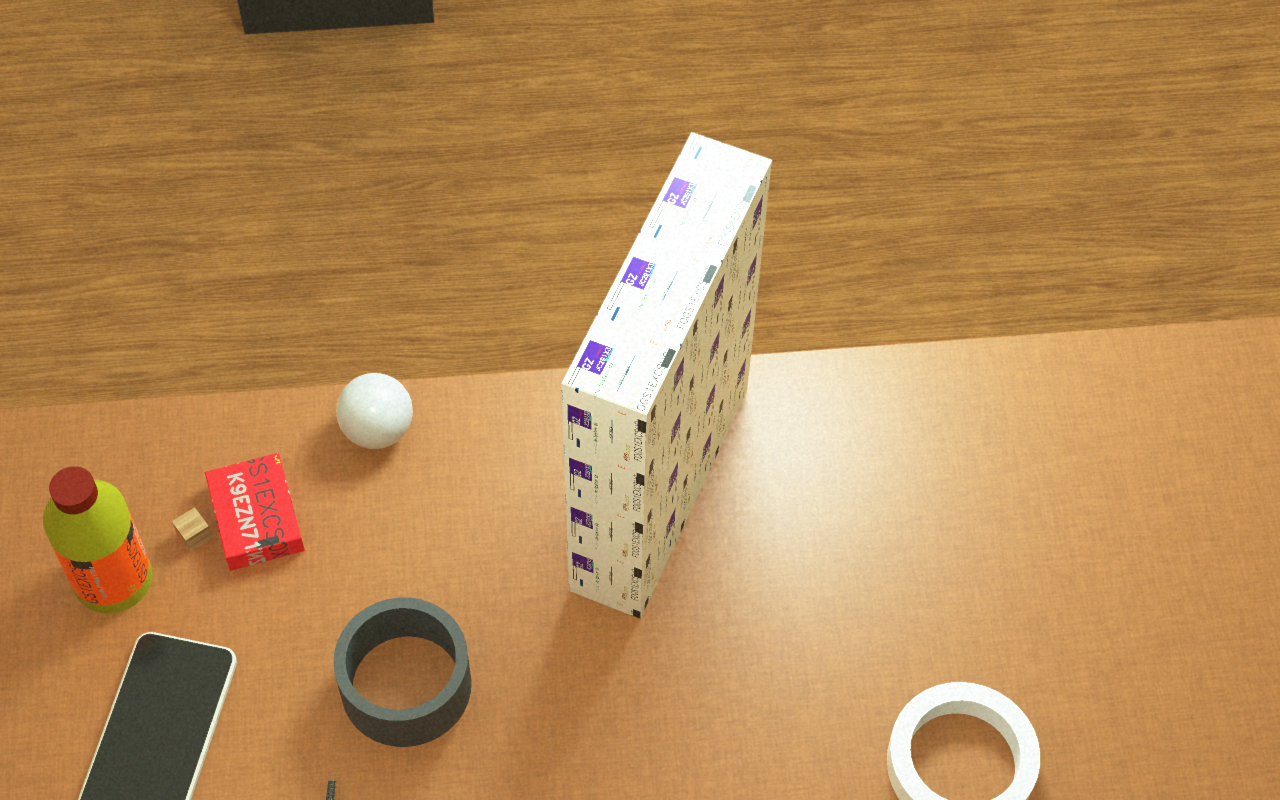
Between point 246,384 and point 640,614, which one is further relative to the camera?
point 246,384

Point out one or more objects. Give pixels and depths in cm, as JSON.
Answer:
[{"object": "bottle", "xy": [96, 541], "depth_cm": 148.2}]

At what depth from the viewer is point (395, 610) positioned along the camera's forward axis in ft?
4.995

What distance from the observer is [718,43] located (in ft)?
9.757

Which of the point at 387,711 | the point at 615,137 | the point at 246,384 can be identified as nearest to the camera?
the point at 387,711

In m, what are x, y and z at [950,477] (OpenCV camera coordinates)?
(0.233, 0.058, 1.633)

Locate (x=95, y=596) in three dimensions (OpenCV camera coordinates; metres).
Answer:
(-0.387, 0.140, 1.544)

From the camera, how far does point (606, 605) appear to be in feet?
5.167

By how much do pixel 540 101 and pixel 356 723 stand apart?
1.538 metres

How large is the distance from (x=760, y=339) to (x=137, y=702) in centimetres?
133.9

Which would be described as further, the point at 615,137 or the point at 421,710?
the point at 615,137

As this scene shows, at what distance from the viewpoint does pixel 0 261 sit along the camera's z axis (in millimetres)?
2777

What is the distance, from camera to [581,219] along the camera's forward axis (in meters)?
2.821

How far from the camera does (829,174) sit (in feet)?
9.394

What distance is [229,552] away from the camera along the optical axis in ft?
5.149

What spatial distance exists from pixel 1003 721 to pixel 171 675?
585 mm

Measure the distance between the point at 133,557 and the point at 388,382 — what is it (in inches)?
8.86

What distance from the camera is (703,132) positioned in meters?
2.896
